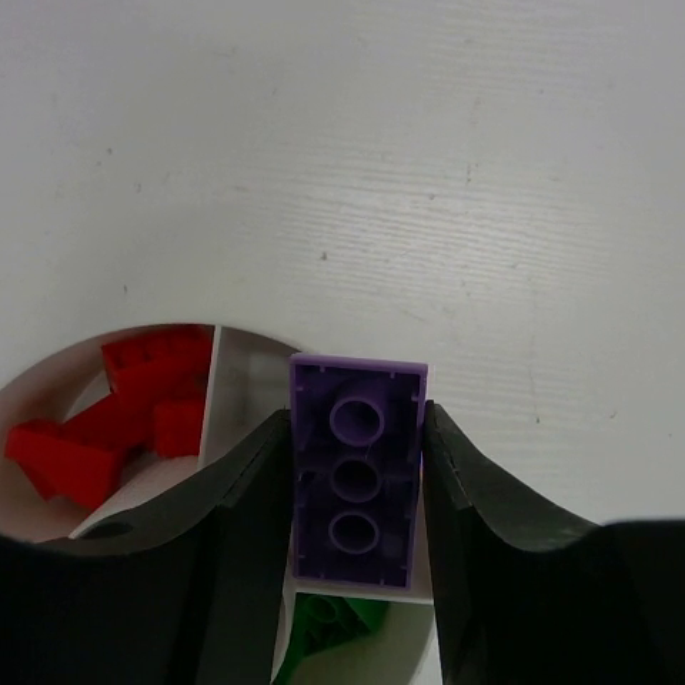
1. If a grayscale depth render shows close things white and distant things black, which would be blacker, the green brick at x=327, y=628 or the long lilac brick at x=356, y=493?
the green brick
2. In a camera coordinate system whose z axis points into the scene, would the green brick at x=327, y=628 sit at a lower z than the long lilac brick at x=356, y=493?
no
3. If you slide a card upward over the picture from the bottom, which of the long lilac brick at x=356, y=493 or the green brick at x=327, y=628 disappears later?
the long lilac brick
